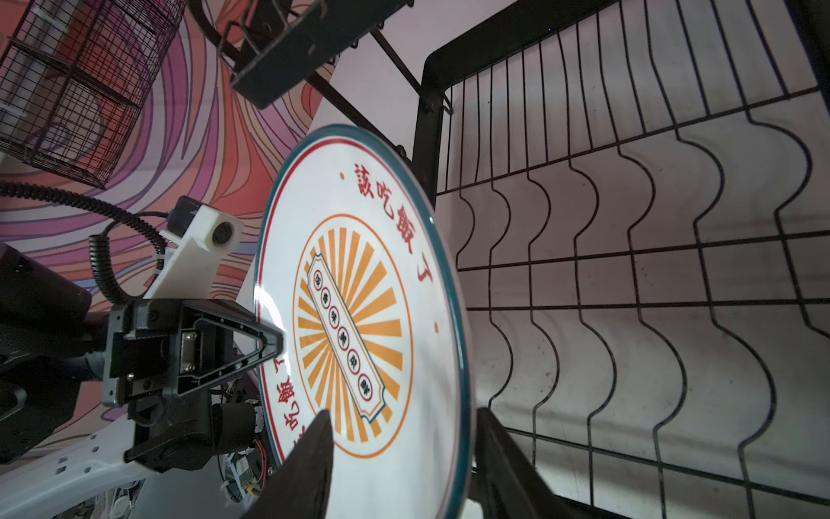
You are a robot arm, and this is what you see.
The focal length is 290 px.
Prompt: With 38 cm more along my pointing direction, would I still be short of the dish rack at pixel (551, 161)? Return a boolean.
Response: false

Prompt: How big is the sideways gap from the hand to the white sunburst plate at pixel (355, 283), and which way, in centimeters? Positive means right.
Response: -2.1

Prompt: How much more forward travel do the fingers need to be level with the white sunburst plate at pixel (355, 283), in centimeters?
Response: 7.1

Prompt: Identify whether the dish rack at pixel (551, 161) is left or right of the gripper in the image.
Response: right

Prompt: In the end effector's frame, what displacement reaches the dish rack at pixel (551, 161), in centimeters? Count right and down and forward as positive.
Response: 14.4, -4.3, 21.2

